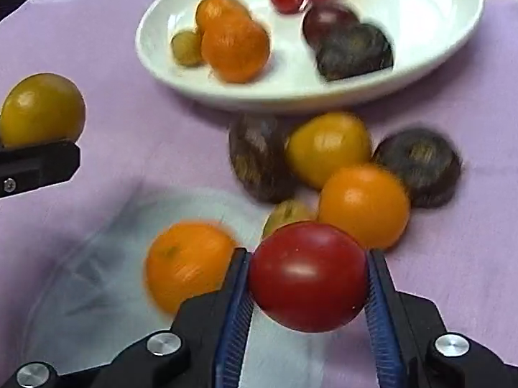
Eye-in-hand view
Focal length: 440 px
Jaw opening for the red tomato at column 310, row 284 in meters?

0.029 meters.

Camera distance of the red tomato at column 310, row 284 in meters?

0.101 meters.

